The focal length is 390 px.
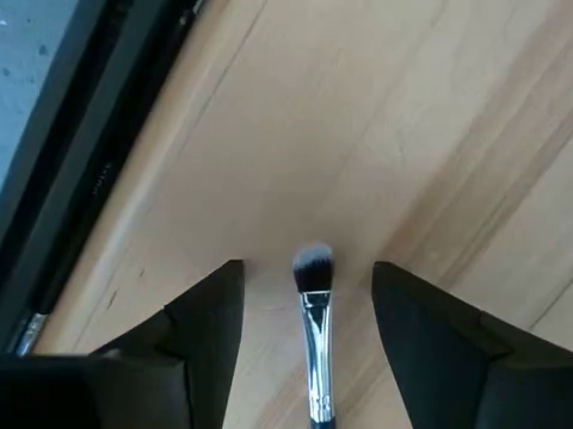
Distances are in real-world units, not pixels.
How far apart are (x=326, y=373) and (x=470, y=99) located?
3.38 inches

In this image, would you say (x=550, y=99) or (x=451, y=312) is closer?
(x=451, y=312)

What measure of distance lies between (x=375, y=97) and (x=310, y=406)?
92 mm

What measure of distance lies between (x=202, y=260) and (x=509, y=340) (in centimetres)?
7.7

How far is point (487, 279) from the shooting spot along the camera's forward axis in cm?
11.0

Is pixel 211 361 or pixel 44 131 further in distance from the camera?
pixel 44 131

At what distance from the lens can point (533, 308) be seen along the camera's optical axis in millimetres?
111

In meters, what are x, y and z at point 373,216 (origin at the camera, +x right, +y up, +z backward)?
(0.023, 0.000, -0.106)

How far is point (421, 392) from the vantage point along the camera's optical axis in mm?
79

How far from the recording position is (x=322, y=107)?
3.94 inches

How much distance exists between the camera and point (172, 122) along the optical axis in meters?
0.102

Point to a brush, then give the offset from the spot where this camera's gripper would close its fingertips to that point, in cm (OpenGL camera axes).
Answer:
(313,316), offset (0.0, -1.2, -0.3)

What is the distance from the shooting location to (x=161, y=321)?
69 millimetres

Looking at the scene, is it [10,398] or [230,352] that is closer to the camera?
[10,398]

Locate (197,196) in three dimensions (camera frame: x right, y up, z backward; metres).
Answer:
(-0.025, 0.005, -0.107)

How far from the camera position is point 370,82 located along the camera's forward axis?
0.322 feet

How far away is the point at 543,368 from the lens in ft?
0.160

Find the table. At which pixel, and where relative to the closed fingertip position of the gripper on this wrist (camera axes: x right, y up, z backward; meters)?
(469, 142), offset (0.040, 0.036, 0.009)
